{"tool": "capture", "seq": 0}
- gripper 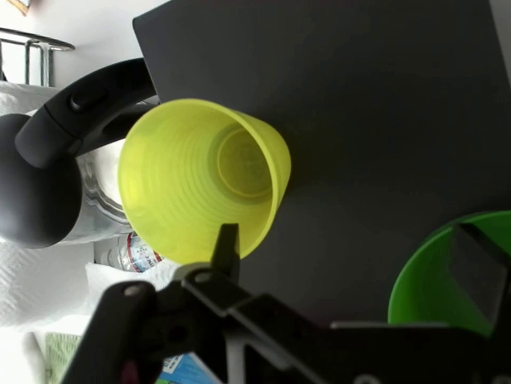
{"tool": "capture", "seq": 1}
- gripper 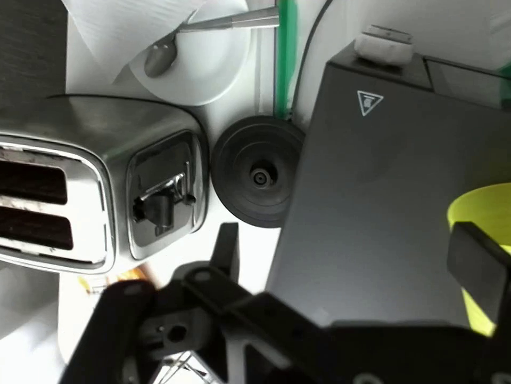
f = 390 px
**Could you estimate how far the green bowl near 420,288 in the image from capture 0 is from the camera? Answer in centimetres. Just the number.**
23.0

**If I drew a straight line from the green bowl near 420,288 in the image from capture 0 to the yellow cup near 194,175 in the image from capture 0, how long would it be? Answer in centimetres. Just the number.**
15.1

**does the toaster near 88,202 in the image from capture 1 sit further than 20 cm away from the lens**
yes

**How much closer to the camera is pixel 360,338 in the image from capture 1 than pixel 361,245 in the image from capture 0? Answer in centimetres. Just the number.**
15.4

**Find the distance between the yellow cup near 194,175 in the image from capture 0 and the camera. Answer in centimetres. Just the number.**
23.5

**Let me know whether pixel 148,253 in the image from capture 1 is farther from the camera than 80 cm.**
no

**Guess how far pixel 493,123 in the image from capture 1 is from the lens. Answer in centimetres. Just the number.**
22.8

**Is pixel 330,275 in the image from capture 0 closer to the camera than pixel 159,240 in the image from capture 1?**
yes

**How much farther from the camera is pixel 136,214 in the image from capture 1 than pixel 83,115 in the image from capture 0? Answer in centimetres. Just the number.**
9.1

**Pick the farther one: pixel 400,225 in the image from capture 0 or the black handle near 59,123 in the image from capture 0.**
black handle near 59,123 in the image from capture 0

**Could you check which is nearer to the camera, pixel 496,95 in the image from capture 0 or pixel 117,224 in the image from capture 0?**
pixel 496,95 in the image from capture 0

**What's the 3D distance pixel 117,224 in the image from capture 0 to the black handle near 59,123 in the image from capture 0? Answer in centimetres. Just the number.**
19.5

